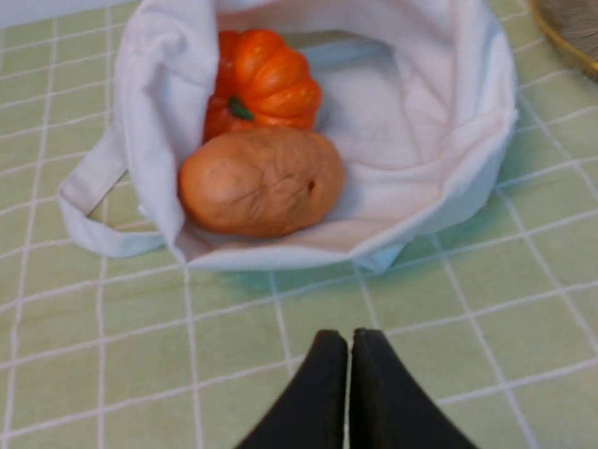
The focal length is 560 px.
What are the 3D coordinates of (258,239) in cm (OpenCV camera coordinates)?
(-2.2, 0.8, 30.9)

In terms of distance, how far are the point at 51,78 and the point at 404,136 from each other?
30.9 cm

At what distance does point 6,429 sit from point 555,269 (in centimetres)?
29.1

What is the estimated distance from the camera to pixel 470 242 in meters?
0.307

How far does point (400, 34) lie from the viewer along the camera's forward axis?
14.03 inches

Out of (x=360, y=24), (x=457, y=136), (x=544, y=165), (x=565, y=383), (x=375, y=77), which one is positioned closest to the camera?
(x=565, y=383)

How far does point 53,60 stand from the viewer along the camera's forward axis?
0.505 metres

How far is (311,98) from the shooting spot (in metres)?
0.335

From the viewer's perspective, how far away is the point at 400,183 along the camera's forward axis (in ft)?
1.090

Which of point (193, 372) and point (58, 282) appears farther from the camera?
point (58, 282)

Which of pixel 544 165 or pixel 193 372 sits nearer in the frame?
pixel 193 372

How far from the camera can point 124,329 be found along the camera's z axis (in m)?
0.317

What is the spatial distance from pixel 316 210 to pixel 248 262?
0.057 meters

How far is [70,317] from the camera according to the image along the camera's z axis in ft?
1.082

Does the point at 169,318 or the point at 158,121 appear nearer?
the point at 158,121

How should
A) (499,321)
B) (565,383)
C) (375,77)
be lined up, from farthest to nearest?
1. (375,77)
2. (499,321)
3. (565,383)

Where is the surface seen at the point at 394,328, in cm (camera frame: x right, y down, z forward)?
(4.9, 5.3, 28.3)

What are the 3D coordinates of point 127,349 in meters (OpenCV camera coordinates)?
(-0.091, 0.067, 0.308)

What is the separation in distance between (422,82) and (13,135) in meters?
0.311

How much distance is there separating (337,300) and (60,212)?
20.5 centimetres

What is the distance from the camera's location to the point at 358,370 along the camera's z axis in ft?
0.324

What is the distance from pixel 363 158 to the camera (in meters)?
0.360

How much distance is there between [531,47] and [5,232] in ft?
1.267
